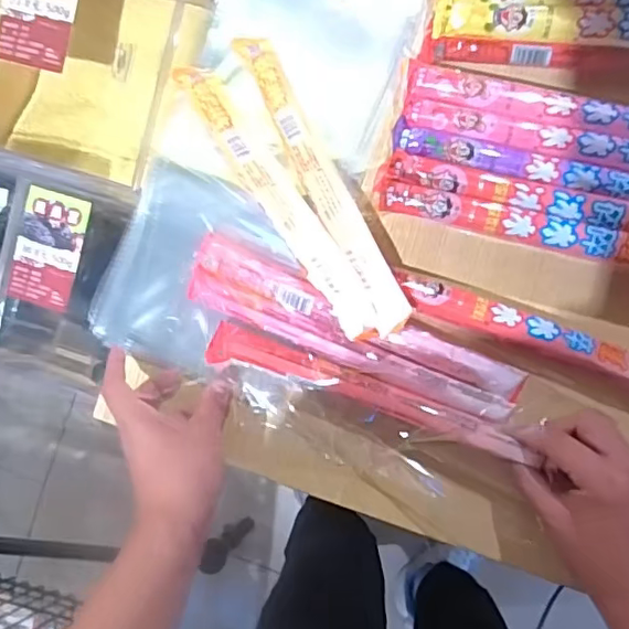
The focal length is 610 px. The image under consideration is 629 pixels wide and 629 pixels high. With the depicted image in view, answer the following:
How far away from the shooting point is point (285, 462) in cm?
50.6

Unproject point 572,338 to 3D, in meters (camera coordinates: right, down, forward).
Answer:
(0.197, 0.018, 0.468)

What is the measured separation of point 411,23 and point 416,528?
418 millimetres

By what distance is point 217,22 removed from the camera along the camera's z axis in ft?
1.776

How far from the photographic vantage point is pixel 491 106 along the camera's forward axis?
0.465 meters

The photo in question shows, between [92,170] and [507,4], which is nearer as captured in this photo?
[507,4]

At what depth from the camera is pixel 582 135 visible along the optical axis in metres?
0.454

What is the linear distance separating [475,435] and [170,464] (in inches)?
8.77

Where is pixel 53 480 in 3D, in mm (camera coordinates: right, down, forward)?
(-593, 377, 1394)

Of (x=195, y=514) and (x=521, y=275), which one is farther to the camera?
(x=521, y=275)

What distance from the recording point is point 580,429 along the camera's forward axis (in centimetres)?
42.9

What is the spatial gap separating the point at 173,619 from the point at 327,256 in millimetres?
274

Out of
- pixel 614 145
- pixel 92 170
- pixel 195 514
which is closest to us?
pixel 195 514

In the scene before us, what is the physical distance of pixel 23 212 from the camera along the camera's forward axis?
61.7 cm

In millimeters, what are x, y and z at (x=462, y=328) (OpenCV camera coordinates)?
(116, 11, 479)

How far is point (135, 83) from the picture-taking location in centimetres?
60.6

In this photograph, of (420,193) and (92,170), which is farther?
(92,170)

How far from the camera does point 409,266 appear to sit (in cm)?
50.8

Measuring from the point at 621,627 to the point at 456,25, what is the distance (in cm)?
43.5

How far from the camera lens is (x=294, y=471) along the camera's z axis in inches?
19.94

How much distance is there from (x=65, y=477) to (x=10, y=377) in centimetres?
25.7

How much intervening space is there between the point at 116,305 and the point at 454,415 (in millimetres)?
298

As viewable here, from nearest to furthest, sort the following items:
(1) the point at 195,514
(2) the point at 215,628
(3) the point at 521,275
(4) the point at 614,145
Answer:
(1) the point at 195,514 → (4) the point at 614,145 → (3) the point at 521,275 → (2) the point at 215,628
